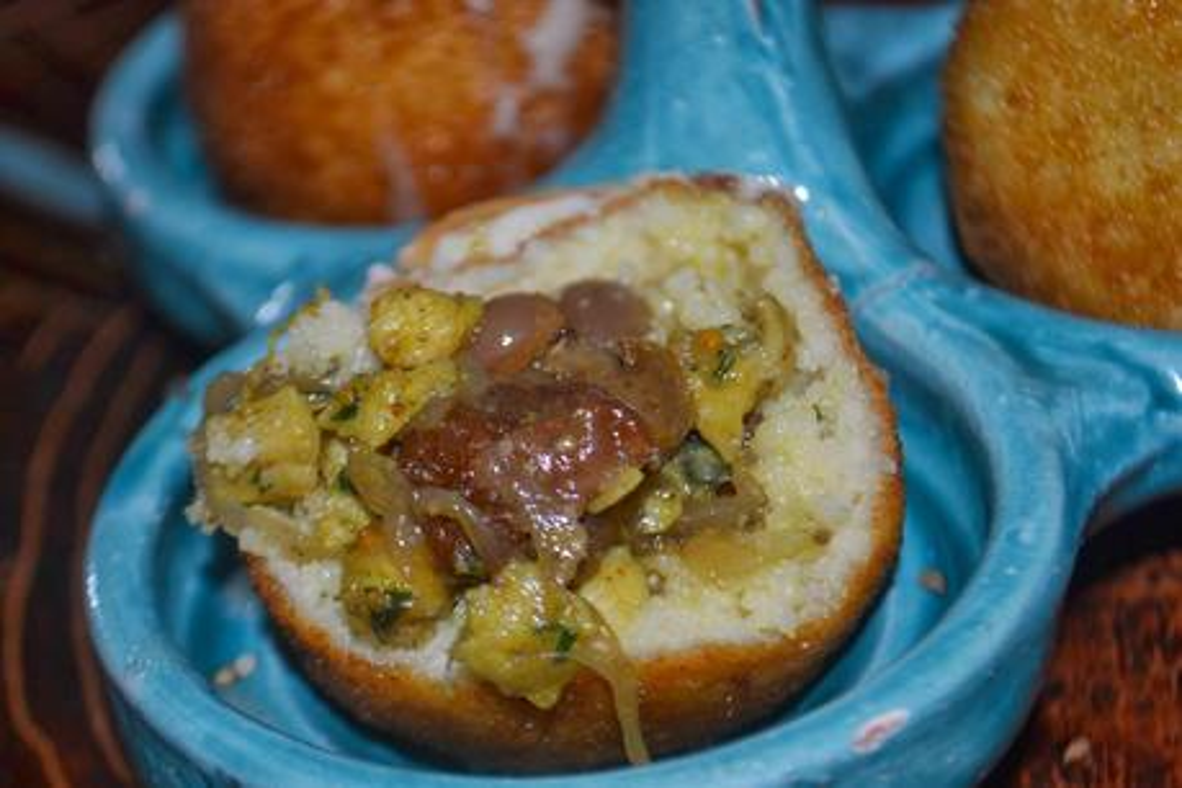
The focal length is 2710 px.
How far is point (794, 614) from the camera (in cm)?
26.6
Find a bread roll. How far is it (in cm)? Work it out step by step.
Location: (657, 585)
Endpoints: (410, 745), (822, 271)
Span in pixels = √((822 - 410)² + (745 - 271)²) = 628 px
Physical span ≈ 6.3 cm
Depth = focal length × physical span / span in pixels = 2710 × 6.3 / 628 = 27.2 cm
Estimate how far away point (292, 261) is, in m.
0.334
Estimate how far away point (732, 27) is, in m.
0.329
